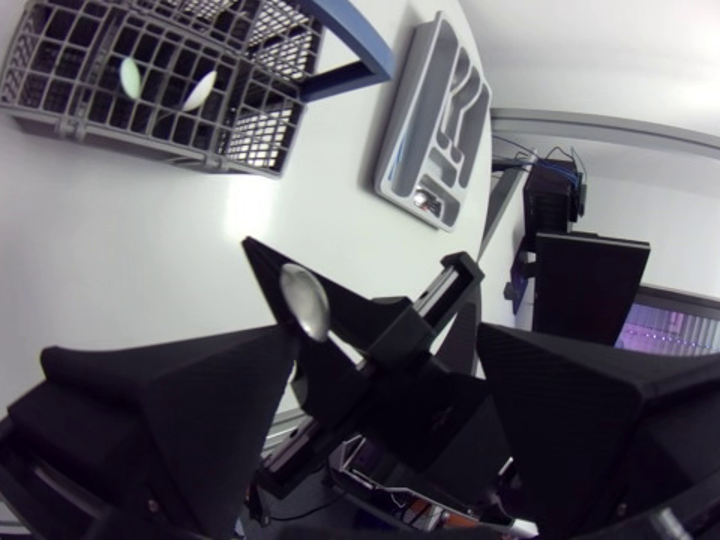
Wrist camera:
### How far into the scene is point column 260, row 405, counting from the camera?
0.088 metres

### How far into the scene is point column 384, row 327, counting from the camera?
0.151 metres

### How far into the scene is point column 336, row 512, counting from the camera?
1.901 metres

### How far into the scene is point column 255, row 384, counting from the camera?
0.086 metres

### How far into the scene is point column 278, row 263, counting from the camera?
0.152 metres

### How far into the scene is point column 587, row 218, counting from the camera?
1.781 metres

